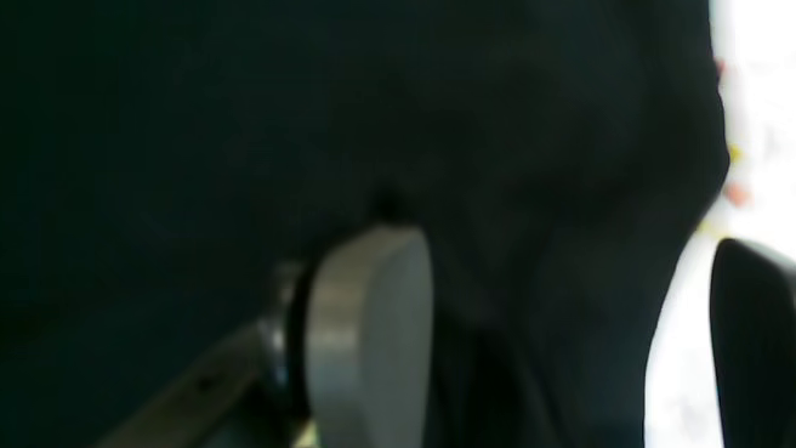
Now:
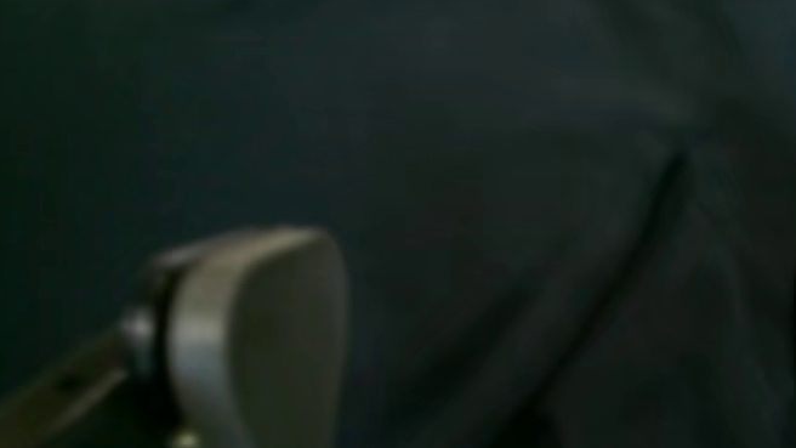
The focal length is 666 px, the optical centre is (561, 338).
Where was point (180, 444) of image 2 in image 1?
on the gripper
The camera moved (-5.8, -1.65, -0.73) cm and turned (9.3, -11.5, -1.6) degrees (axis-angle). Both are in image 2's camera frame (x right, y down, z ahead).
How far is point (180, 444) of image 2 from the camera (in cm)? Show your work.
Match in image 1: it moves with the camera, so can't triangulate
Estimated depth ~ 7.4 cm
